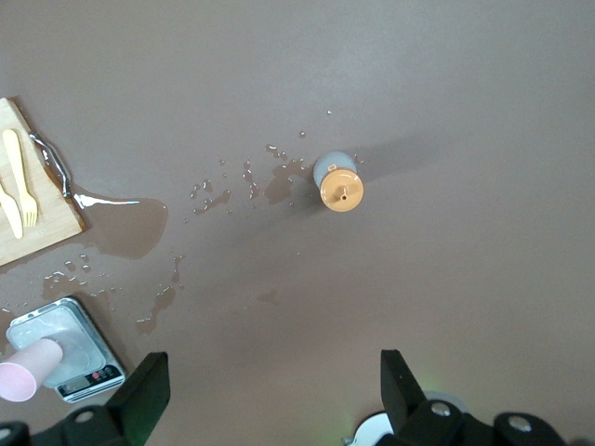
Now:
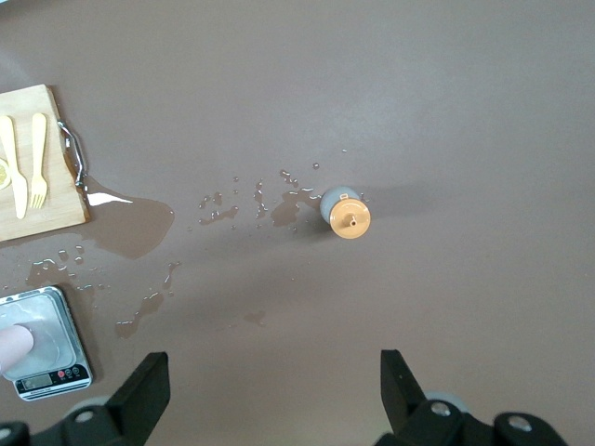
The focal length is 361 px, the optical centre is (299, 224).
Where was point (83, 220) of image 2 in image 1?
[79, 230]
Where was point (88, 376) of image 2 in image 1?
[121, 374]
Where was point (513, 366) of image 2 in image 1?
[535, 305]
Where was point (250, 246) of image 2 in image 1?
[250, 228]
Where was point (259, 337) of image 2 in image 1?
[276, 314]
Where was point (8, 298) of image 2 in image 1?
[29, 315]
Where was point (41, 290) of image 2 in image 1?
[57, 303]
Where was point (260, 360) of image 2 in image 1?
[280, 335]
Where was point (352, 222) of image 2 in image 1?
[343, 196]
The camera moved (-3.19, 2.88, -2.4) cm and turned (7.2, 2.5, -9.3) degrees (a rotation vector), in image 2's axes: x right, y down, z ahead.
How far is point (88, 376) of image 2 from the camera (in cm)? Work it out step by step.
Match in image 1: (121, 374)
Lens distortion: small
Without the rotation = (121, 374) rotated by (-7.2, -2.5, 9.3) degrees = (62, 399)
Disparity in x = 62 - 88 = -26 px
Pixels from centre = 62 - 299 = -237 px
Depth = (focal length * move right - pixels from centre * move ahead) / disparity = (361 * (-3.19) - (-237) * (-2.4)) / (-26) = (-1151.59 - 568.8) / (-26) = -1720.39 / (-26) = 66.2 cm
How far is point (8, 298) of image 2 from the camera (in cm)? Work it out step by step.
Match in image 1: (29, 315)
Lens distortion: small
Without the rotation = (29, 315) rotated by (-7.2, -2.5, 9.3) degrees = (-22, 319)
Disparity in x = -22 - 8 = -30 px
Pixels from centre = -22 - 299 = -321 px
Depth = (focal length * move right - pixels from centre * move ahead) / disparity = (361 * (-3.19) - (-321) * (-2.4)) / (-30) = (-1151.59 - 770.4) / (-30) = -1921.99 / (-30) = 64.1 cm
